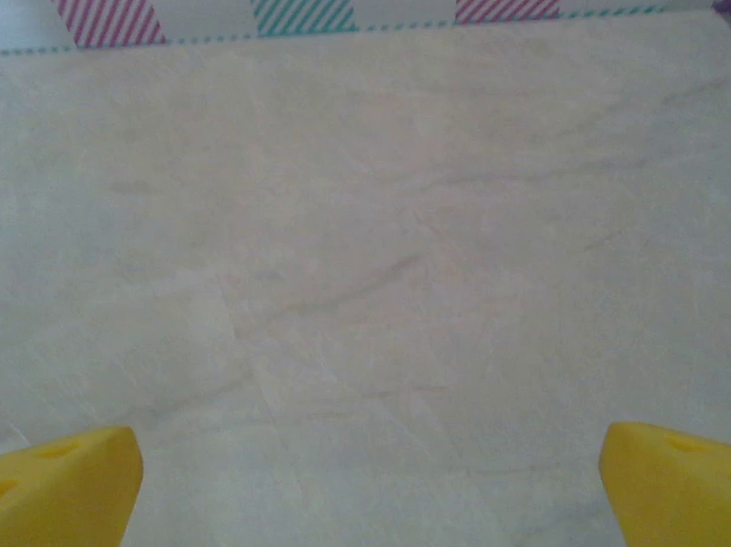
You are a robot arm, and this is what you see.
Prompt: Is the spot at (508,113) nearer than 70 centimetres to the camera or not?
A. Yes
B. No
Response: A.

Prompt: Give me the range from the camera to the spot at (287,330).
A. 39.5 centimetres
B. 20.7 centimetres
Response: B.

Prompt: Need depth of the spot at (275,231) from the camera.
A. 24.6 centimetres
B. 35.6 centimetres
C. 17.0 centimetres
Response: A.

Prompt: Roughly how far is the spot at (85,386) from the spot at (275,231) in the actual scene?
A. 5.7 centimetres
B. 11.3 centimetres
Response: B.

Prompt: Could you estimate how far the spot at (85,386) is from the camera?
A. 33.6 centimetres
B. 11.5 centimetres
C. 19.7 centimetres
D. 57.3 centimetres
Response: C.

